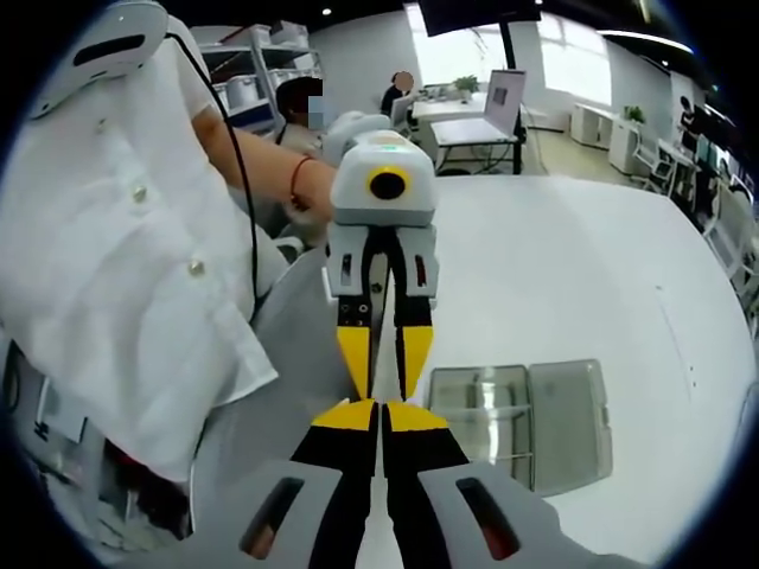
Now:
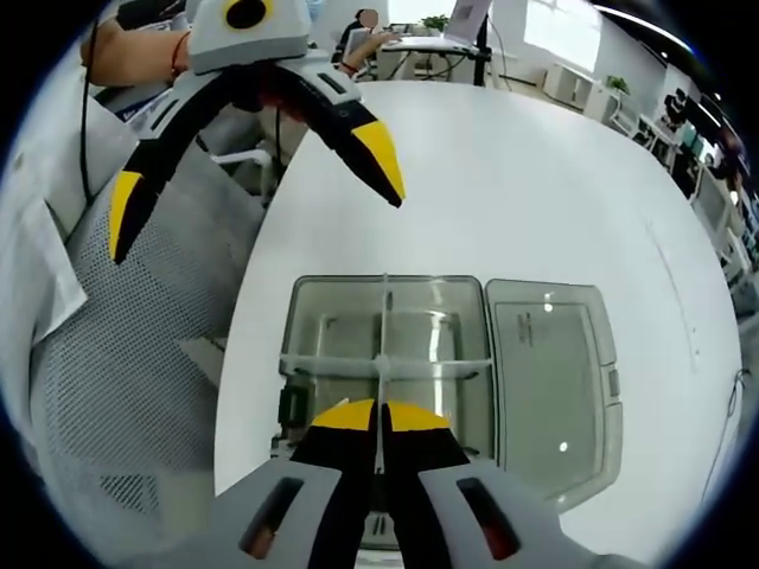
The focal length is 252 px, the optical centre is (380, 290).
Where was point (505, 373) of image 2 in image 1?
[540, 419]
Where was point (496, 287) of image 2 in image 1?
[534, 368]
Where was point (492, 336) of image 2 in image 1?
[532, 395]
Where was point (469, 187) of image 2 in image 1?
[518, 294]
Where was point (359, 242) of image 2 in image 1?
[453, 341]
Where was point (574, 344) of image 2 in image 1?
[580, 395]
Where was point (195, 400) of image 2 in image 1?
hidden
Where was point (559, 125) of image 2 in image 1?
[584, 204]
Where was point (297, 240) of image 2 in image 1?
hidden
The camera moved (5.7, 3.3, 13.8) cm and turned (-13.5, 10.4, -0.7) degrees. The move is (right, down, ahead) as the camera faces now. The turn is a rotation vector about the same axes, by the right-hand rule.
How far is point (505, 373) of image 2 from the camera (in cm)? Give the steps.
In image 1: (540, 419)
Lens distortion: too large to triangulate
Depth ~ 13.3 cm
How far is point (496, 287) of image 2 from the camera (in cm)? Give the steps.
In image 1: (534, 368)
Lens distortion: too large to triangulate
Depth ~ 14.9 cm
